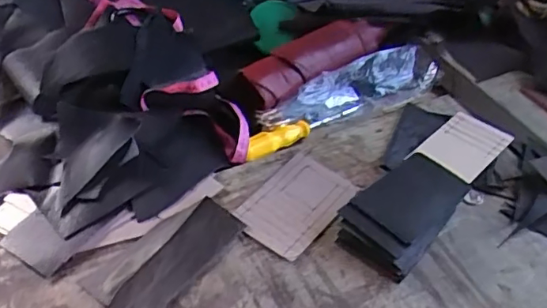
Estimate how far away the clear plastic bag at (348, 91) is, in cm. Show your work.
Endpoints: (256, 122), (434, 62)
Physical size ≈ 25.3 cm
Size in pixels = √((434 - 256)² + (122 - 62)²) = 188 px
Focal length ≈ 550 px
Depth = focal length · physical size / size in pixels = 550 · 25.3 / 188 = 74.0 cm
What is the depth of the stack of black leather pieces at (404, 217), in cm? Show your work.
Endpoints: (432, 160), (366, 257)
Physical size ≈ 12.8 cm
Size in pixels = √((432 - 366)² + (257 - 160)²) = 117 px
Depth = focal length · physical size / size in pixels = 550 · 12.8 / 117 = 60.2 cm
